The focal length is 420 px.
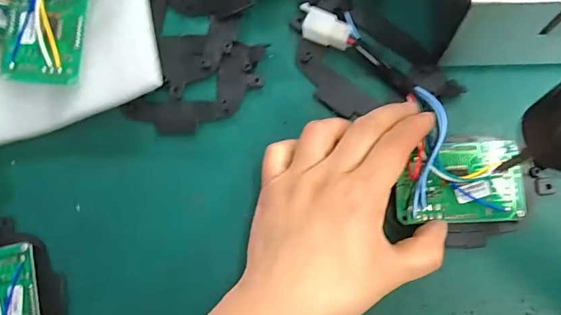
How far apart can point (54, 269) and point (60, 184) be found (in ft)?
0.19

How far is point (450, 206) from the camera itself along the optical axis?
0.25 metres

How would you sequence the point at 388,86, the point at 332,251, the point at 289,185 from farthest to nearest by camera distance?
the point at 388,86 > the point at 289,185 > the point at 332,251

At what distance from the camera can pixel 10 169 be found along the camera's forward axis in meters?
0.30

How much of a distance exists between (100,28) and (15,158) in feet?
0.36

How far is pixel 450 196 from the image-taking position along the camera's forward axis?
0.25m

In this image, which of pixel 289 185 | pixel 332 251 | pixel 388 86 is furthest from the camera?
pixel 388 86

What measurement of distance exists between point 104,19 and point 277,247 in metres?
0.19

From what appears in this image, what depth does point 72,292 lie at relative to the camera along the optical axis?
0.916 ft

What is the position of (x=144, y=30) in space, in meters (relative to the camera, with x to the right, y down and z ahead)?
(-0.087, -0.082, 0.279)

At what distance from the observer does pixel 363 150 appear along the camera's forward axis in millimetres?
231

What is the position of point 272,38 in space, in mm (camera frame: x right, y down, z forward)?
(-5, -81, 293)

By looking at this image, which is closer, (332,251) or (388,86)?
(332,251)

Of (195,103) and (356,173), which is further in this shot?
(195,103)

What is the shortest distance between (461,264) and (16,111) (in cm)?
31.4

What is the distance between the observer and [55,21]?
0.933 ft

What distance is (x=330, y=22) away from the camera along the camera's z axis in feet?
0.90

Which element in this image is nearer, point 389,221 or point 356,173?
point 356,173

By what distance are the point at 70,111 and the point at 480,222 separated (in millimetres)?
276

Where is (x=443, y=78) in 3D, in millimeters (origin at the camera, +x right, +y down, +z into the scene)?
(107, -51, 271)

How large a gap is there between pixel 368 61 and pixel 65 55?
19.9 centimetres

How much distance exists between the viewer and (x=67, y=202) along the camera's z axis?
29.1 centimetres

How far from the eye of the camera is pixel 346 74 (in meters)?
0.28
